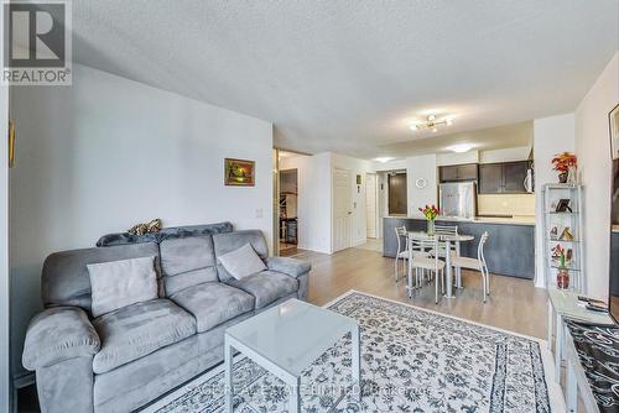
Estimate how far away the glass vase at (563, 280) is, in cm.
311.3
